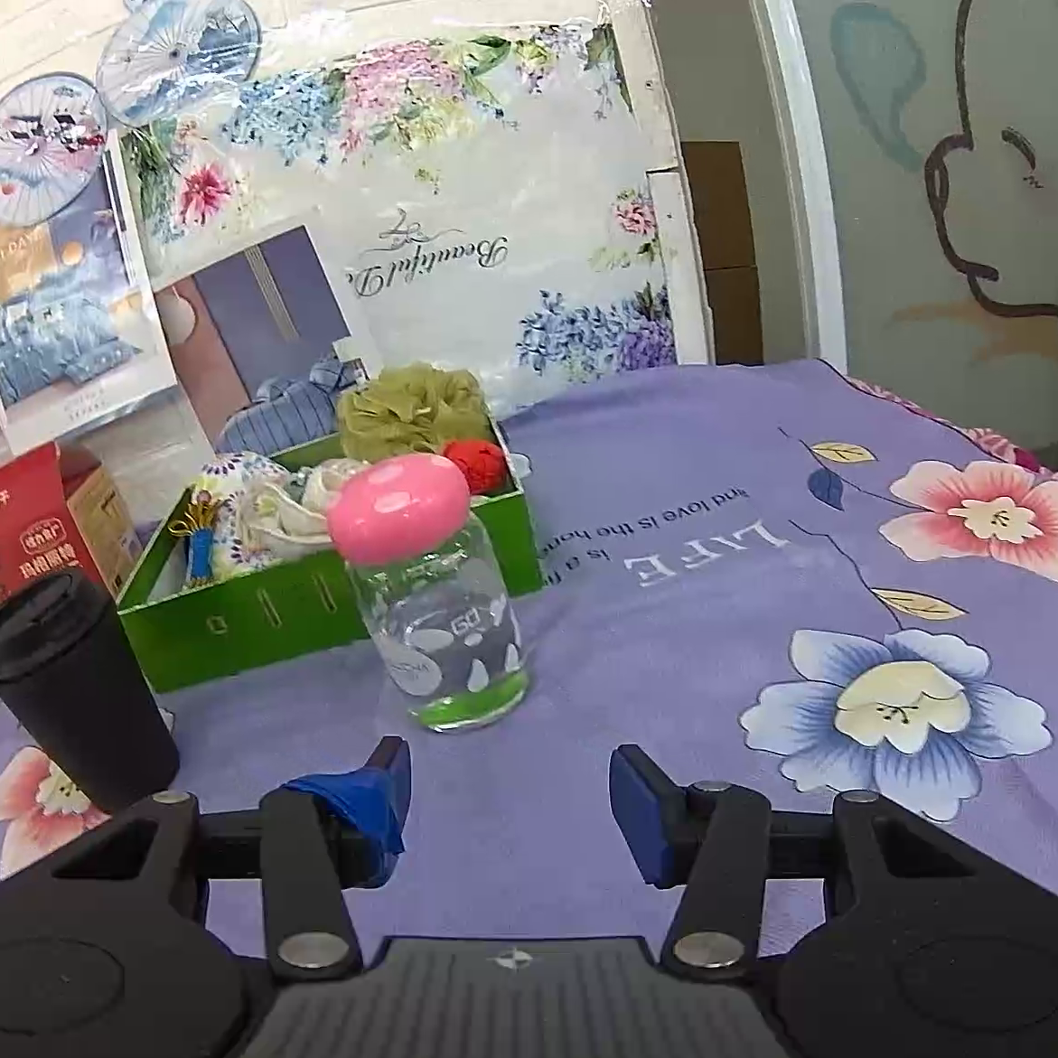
- In the picture, is the black cylinder further left or further right than the pink-lidded jar?
- Left
- Move the red carton at [45, 511], not the camera: which way, horizontally, gets it centred in the image?
- Right
- To get to the red pompom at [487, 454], must the black cylinder move right or left in the picture?
- Right
- Answer farther or closer: relative to the camera, which way must the red pompom move to reach the black cylinder?
- Closer
- Camera-relative depth: does the red pompom move closer or farther to get to the pink-lidded jar?
- Closer
